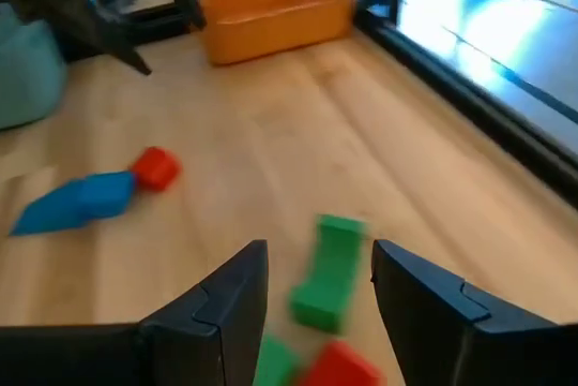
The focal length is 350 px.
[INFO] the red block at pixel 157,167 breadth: 1.3 inches.
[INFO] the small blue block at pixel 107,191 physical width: 1.5 inches.
